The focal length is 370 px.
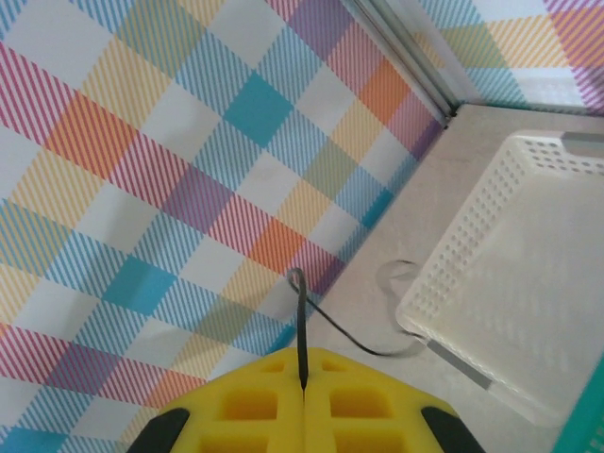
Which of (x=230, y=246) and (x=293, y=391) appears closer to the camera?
(x=293, y=391)

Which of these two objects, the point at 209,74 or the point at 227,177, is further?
the point at 227,177

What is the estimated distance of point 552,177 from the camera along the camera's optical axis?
0.49 metres

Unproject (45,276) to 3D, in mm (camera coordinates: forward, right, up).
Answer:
(546, -374, -73)

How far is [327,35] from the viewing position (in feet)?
1.96

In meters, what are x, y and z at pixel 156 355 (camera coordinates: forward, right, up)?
(0.671, -0.257, -0.232)

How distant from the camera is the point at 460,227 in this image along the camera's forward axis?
0.48 metres

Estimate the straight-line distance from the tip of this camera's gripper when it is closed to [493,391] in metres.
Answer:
0.35

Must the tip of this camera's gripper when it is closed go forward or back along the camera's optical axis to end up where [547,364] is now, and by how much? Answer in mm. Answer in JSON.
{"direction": "forward", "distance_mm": 310}

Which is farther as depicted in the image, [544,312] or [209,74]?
[209,74]

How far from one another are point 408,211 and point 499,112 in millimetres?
222

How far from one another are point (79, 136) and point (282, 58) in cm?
31.9

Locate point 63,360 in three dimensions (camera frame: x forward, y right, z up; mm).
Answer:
(602, -384, -217)

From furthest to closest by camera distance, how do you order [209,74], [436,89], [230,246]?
[436,89] > [230,246] > [209,74]

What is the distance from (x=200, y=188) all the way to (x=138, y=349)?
0.31 metres

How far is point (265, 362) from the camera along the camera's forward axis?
0.270 ft

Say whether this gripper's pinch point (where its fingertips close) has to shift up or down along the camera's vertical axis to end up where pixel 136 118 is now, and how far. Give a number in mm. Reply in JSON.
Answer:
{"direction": "up", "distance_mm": 191}

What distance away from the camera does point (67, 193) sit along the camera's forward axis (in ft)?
1.71

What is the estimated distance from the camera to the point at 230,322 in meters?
0.71

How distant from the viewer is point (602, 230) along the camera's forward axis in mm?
426

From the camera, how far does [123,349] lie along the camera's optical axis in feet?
2.10

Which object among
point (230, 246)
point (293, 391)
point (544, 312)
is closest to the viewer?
point (293, 391)

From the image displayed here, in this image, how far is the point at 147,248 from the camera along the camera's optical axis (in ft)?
1.95

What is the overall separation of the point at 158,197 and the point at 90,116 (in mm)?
144

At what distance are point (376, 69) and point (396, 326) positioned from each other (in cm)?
44.3

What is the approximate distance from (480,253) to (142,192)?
503 mm

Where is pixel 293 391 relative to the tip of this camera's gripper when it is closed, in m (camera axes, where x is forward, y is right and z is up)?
(-0.022, -0.002, 0.004)
